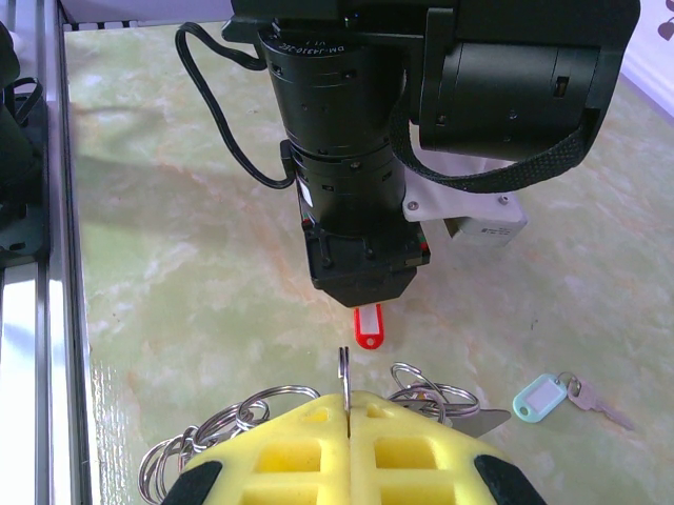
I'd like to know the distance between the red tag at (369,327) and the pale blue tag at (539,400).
That's roughly 13.9 cm.
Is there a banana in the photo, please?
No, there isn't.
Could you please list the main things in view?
There is a black robot arm, yellow gripper fingers, several metal rings, a red tag, and a key with a pale blue tag on a marbled surface.
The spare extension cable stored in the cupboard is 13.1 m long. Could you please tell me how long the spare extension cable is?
The spare extension cable is 13.1 m long.
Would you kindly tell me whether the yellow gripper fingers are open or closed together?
The yellow fingers are closed together, with a metal ring held between them.
